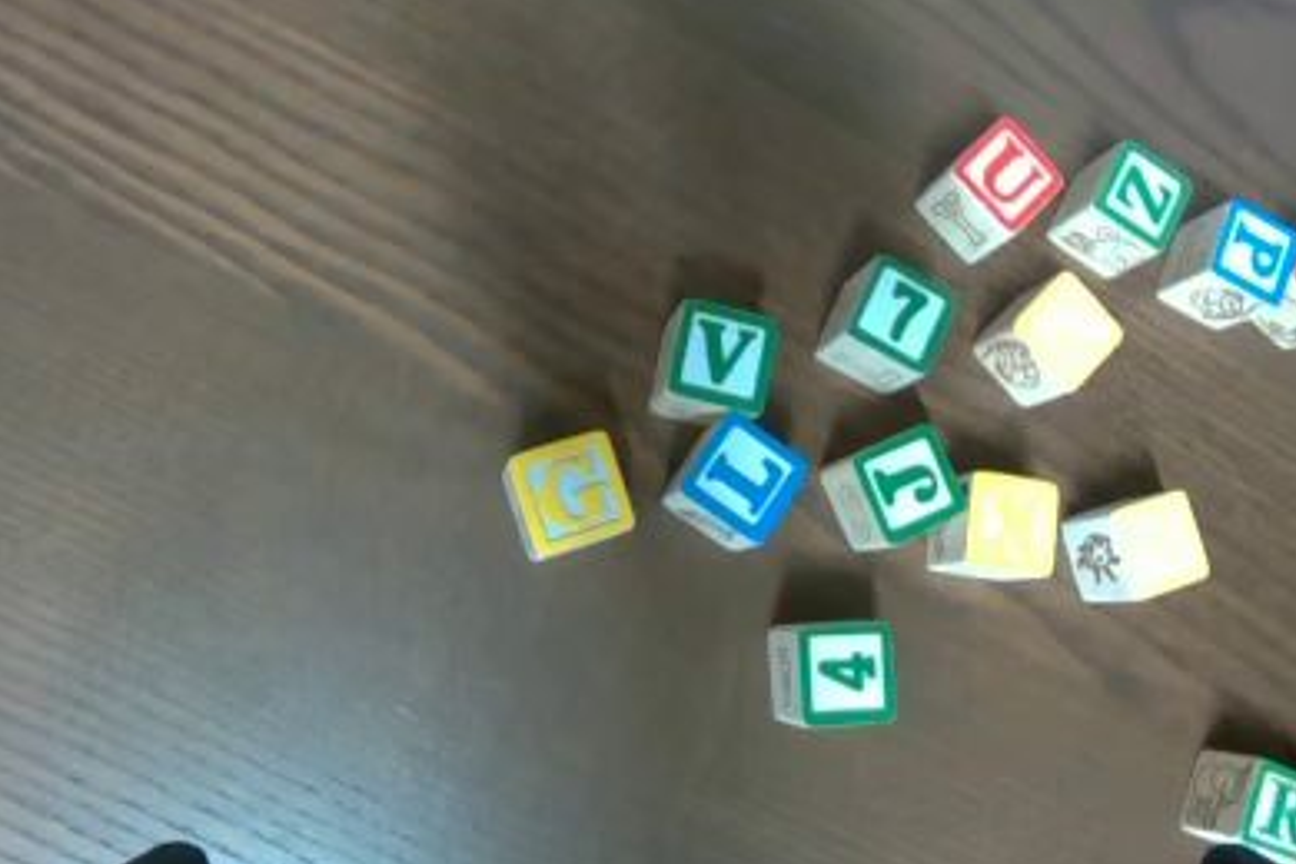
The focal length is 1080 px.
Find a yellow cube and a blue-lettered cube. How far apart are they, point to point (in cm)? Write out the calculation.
Yellow cube: pixel (1051, 340), depth ≈ 34.9 cm
Blue-lettered cube: pixel (732, 493), depth ≈ 32.0 cm
Offset in the image plane ≈ 11.6 cm
Depth offset = 34.9 − 32.0 = 2.9 cm
Total distance = √(offset in the image plane² + depth offset²) = √(11.6² + 2.9²) = 12.0 cm
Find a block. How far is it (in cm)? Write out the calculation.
Location: (563, 476)
Opposite edges: (512, 513), (619, 478)
Apparent span = √((619 − 512)² + (513 − 478)²) = 113 px
Physical span ≈ 3.2 cm
Distance = focal length × physical span ÷ apparent span = 1080 × 3.2 ÷ 113 = 30.6 cm
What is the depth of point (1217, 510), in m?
0.392
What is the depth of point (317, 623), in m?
0.321
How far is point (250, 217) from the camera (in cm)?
32.6
